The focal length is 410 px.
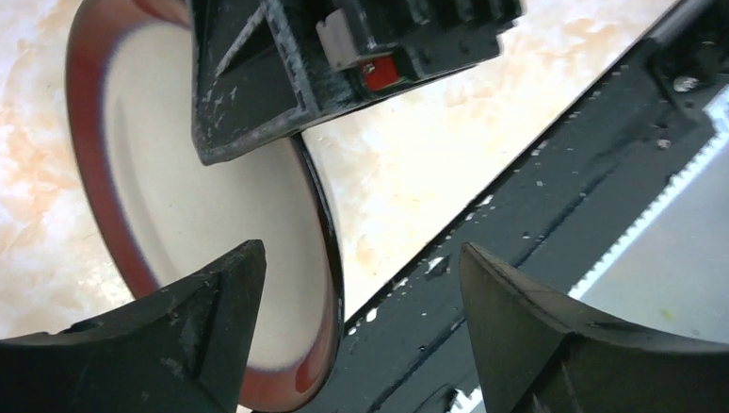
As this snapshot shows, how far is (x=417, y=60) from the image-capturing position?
82mm

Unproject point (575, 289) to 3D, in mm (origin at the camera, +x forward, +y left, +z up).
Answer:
(351, -181, -71)

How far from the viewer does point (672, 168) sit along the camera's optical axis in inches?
14.37

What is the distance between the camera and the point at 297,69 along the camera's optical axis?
0.08 meters

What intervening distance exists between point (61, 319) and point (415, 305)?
0.791ft

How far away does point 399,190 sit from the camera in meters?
0.30

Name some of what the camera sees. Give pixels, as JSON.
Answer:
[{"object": "dark red-rimmed round plate", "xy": [198, 191]}]

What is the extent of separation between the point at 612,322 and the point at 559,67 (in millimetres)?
306

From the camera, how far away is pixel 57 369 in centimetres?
4.9

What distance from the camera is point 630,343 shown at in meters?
0.06

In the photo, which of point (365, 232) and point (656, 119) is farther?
point (656, 119)

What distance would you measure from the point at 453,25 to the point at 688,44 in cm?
38.1

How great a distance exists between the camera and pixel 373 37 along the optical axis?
0.07m

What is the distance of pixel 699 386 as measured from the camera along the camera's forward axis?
0.05m

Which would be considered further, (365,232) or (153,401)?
(365,232)

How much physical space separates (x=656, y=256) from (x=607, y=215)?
7.4 centimetres

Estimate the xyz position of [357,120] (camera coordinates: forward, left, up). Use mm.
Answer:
(290, 5, 62)

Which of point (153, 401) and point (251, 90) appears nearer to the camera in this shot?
point (153, 401)
